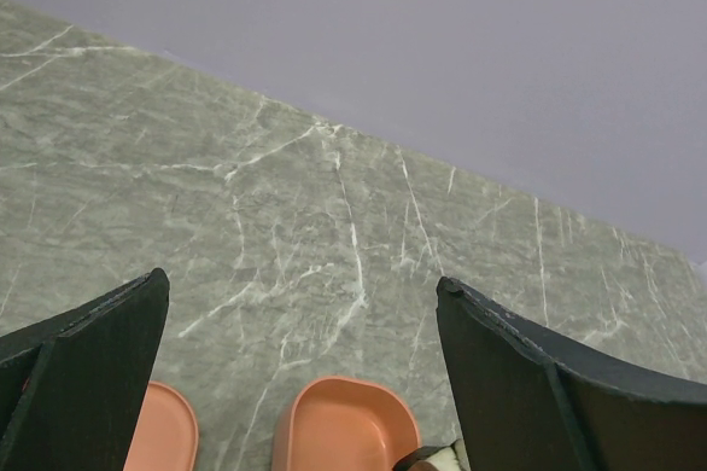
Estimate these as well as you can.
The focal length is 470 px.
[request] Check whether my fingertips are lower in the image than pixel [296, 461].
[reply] no
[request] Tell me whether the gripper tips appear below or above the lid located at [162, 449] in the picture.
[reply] above
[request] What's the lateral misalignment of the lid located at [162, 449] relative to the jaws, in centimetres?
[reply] 9.7 left
